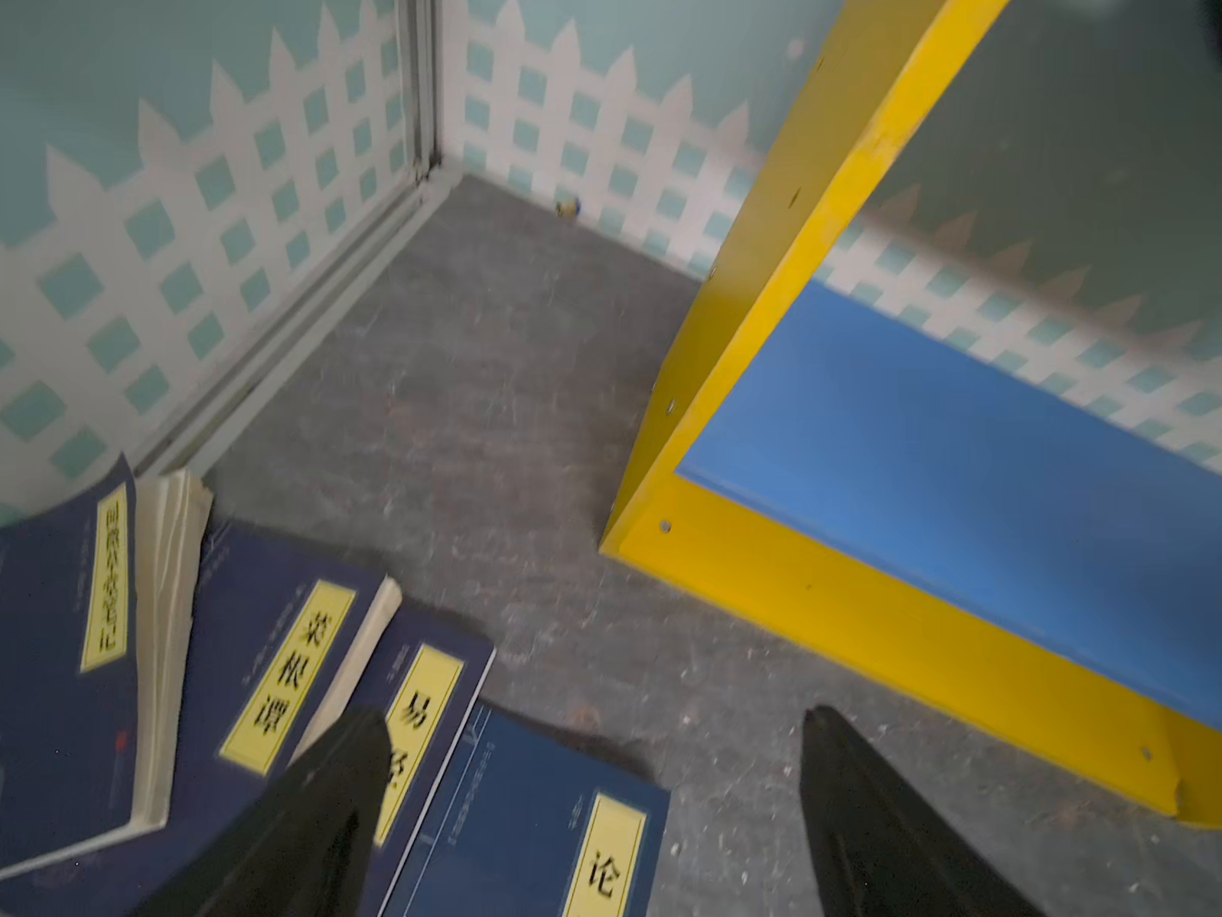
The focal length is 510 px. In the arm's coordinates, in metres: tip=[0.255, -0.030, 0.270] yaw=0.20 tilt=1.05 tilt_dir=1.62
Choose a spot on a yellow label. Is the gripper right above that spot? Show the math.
Yellow label: pixel (250, 748)
Going straight down, the gripper lands at: (479, 777)
Gap right in the picture ≈ -0.122 m
Gap up in the picture ≈ 0.012 m
Picture right, in the arm's axes = (cos(yaw), sin(yaw)) = (cos(0.20), sin(0.20)) = (0.980, 0.199)
Picture up, in the arm's axes = (-sin(yaw), cos(yaw)) = (-0.199, 0.980)
Move = gap right × picture right + gap up × picture up = -0.122 × (0.980, 0.199) + 0.012 × (-0.199, 0.980) = (-0.122, -0.013) m
New position = tip + move = (0.255, -0.030) + (-0.122, -0.013) = (0.133, -0.043) m
Distance to move = √((-0.122)² + (-0.013)²) = 0.123 m
Lined up (within 0.02 m)? 0.123 ≥ 0.02, so no
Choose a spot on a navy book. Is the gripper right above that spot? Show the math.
Navy book: pixel (541, 827)
Going straight down, the gripper lands at: (479, 777)
Gap right in the picture ≈ 0.037 m
Gap up in the picture ≈ -0.024 m
Picture right, in the arm's axes = (cos(yaw), sin(yaw)) = (cos(0.20), sin(0.20)) = (0.980, 0.199)
Picture up, in the arm's axes = (-sin(yaw), cos(yaw)) = (-0.199, 0.980)
Move = gap right × picture right + gap up × picture up = 0.037 × (0.980, 0.199) + (-0.024) × (-0.199, 0.980) = (0.041, -0.016) m
New position = tip + move = (0.255, -0.030) + (0.041, -0.016) = (0.296, -0.046) m
Distance to move = √(0.041² + (-0.016)²) = 0.044 m
Lined up (within 0.02 m)? 0.044 ≥ 0.02, so no
